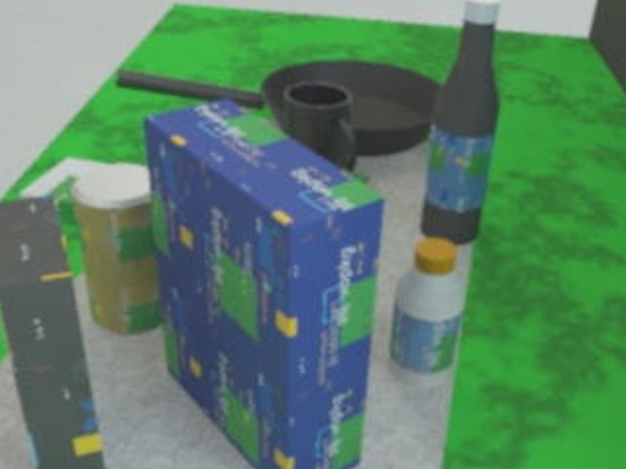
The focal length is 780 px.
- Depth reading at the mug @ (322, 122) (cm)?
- ~81.2cm.
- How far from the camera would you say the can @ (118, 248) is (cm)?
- ~58.5cm.
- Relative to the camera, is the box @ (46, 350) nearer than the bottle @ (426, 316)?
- Yes.
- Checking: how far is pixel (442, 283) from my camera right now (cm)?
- ~54.6cm.
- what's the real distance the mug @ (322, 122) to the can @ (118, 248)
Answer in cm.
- ~30.0cm.
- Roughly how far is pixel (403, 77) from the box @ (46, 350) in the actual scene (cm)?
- ~75.4cm.
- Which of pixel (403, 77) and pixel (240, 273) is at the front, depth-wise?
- Pixel (240, 273).
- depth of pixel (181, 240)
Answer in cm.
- ~49.8cm.
